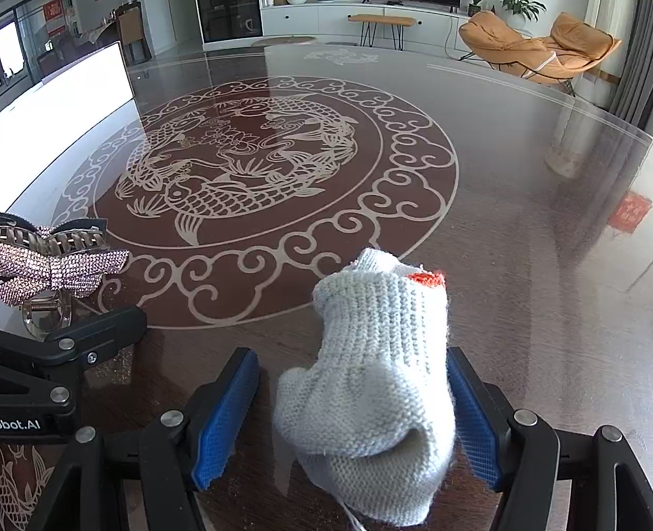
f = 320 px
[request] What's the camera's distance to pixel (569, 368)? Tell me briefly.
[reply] I'd estimate 11 cm.
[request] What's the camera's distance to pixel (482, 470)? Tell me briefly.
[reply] It's roughly 6 cm from the lens.
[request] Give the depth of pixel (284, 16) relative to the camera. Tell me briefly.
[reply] About 232 cm.
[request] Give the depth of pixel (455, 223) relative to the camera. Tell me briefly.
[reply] The camera is 17 cm from pixel (455, 223).
